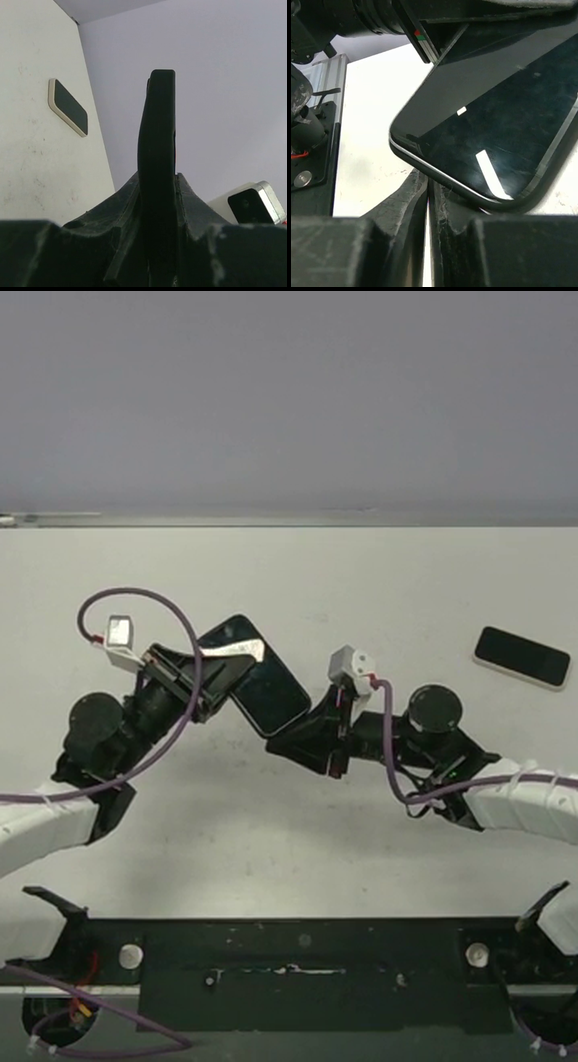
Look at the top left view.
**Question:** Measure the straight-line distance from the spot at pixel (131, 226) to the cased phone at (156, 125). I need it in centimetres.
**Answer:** approximately 3.4 centimetres

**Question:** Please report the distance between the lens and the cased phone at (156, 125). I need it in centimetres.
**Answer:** approximately 8.7 centimetres

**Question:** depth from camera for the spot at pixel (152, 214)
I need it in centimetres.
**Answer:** approximately 8.8 centimetres

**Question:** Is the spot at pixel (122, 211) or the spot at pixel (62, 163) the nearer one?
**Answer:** the spot at pixel (122, 211)

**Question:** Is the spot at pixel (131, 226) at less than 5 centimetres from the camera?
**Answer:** no

